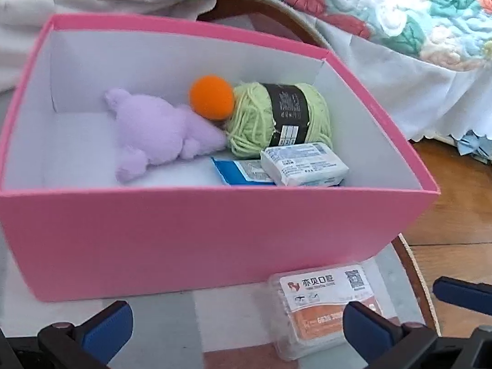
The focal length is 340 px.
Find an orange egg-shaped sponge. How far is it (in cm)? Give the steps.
Location: (209, 95)
Opposite edges: (189, 97), (234, 97)
Apparent span = 234 - 189 = 45 px
True span ~ 4.0 cm
Distance from the camera = focal length * true span / apparent span = 340 * 4.0 / 45 = 30.2 cm
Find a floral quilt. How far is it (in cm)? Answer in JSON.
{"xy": [450, 6], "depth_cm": 28.2}
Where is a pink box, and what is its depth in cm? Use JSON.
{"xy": [83, 235], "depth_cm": 14.9}
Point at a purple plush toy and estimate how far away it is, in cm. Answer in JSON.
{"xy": [156, 132], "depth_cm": 27.3}
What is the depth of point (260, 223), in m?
0.183
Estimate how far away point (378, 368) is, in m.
0.070
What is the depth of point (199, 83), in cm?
28.7
